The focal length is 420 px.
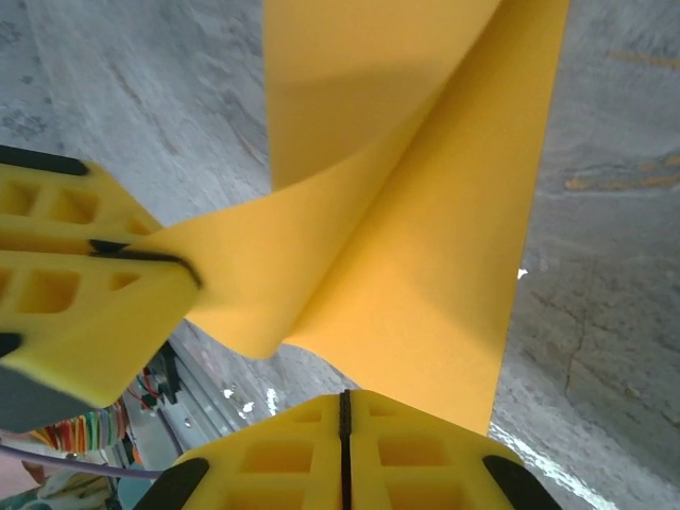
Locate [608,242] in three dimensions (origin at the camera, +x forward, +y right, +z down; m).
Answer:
(0.076, 0.049, -0.002)

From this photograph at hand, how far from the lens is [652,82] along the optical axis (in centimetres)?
6.5

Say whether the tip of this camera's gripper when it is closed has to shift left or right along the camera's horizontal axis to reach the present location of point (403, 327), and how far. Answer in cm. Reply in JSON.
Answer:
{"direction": "right", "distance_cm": 1.8}

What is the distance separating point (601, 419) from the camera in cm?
8.6

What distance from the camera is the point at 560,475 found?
0.320 ft

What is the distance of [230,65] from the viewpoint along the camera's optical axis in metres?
0.16

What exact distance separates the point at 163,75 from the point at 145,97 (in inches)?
1.51

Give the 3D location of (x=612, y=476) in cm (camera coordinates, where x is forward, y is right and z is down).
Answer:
(8.7, 5.8, 4.7)

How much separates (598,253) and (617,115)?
0.98 inches

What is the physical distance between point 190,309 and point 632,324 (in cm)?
10.9

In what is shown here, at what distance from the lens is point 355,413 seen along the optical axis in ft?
0.26

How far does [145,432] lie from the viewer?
0.68 metres

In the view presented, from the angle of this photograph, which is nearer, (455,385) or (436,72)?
(436,72)

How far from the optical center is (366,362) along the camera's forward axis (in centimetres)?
14.7

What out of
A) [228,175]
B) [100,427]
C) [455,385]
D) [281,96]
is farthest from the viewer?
[100,427]

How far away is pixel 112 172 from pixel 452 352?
1.201 ft

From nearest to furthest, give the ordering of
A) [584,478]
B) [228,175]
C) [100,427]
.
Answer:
1. [584,478]
2. [228,175]
3. [100,427]

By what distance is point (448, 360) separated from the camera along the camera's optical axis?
11.5cm

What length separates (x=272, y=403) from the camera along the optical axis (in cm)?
22.5

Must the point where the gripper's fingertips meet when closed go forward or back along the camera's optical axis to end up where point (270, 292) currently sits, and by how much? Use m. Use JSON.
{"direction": "forward", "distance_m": 0.025}

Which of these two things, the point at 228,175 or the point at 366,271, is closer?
the point at 366,271

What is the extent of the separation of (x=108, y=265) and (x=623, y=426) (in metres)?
0.12

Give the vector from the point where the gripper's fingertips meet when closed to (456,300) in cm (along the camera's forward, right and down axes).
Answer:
(1.4, 2.9, -2.4)

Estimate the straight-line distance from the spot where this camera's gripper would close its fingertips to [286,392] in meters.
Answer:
0.12

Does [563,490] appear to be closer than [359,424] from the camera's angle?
No

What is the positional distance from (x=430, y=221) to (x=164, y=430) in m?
0.51

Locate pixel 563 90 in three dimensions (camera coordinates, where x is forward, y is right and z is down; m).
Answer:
(0.075, 0.040, -0.030)
